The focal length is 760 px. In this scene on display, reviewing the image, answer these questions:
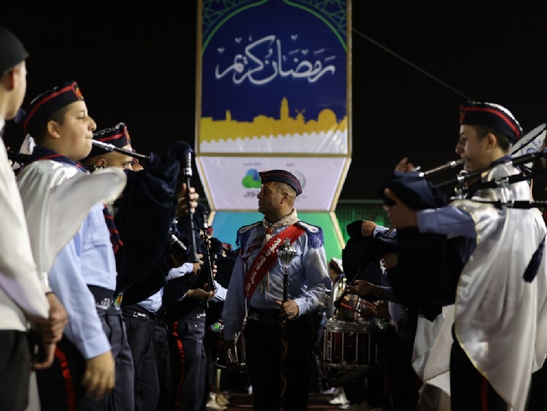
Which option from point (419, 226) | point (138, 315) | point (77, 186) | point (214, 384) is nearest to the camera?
point (77, 186)

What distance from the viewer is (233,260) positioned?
731 cm

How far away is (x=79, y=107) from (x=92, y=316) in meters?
0.91

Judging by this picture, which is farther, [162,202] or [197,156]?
[197,156]

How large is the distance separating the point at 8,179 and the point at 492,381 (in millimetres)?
2160

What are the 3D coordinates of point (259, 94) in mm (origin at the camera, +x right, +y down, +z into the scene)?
(-228, -1785, 12150)

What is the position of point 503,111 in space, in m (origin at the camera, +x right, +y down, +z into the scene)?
(1.09, -0.44, 3.55)

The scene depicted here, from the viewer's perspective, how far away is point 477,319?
129 inches

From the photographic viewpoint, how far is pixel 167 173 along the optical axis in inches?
124

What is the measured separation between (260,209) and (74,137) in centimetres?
276

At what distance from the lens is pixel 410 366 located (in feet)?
18.8

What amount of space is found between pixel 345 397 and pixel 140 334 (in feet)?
18.6

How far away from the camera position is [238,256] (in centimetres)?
575

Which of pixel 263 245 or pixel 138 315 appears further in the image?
pixel 263 245

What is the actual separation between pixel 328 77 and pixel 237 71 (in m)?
1.47

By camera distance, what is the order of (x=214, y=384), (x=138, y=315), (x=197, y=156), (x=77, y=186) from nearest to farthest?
(x=77, y=186), (x=138, y=315), (x=214, y=384), (x=197, y=156)

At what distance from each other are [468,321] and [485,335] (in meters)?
0.10

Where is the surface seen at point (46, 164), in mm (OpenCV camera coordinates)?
(-803, -144, 2678)

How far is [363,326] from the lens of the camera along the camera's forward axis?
656 cm

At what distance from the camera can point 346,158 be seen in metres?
12.0

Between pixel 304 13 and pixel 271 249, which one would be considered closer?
pixel 271 249

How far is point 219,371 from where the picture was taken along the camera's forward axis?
9.71 metres

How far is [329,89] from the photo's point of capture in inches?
476
